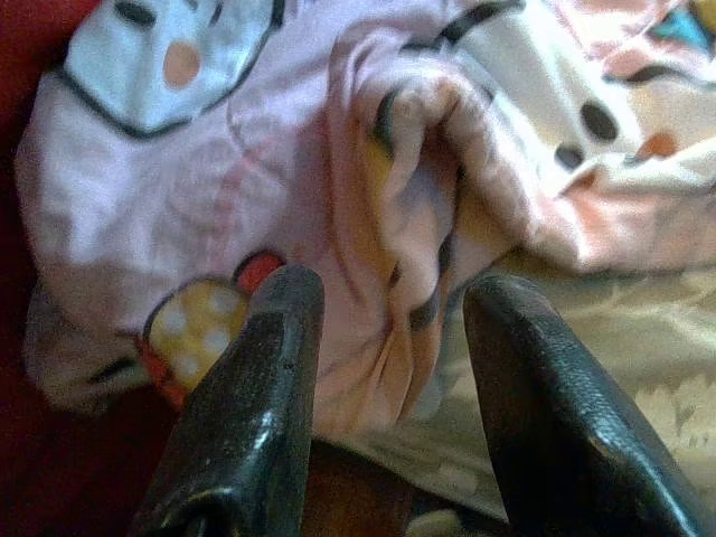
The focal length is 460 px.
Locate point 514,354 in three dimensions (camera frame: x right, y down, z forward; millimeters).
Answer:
(25, 14, 74)

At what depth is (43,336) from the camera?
343 mm

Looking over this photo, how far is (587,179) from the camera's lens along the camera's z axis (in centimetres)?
23.7

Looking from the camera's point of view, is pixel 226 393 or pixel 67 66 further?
pixel 67 66

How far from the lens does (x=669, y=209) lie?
23.2cm

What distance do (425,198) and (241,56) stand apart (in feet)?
0.679

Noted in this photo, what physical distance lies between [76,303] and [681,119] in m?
0.358

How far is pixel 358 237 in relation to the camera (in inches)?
7.76

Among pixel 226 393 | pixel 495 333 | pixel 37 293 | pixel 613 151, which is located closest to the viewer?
pixel 226 393

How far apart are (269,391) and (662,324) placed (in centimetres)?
24.9

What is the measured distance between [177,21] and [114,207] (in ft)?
0.458

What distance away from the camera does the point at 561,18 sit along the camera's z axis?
312 mm

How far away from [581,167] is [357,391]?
167 millimetres

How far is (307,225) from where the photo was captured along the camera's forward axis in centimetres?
24.5

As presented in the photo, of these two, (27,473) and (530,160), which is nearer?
(530,160)

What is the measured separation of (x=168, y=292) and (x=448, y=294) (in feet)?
0.495

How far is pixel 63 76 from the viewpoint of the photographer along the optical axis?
10.51 inches

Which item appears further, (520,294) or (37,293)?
(37,293)

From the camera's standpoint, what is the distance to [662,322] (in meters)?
0.239

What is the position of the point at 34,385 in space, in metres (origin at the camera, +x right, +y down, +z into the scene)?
(-0.257, 0.093, 0.363)

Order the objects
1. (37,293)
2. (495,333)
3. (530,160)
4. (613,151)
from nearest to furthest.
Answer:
(495,333), (530,160), (613,151), (37,293)

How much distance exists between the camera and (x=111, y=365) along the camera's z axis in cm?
36.1

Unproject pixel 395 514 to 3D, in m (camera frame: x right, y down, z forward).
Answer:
(0.050, 0.322, 0.594)
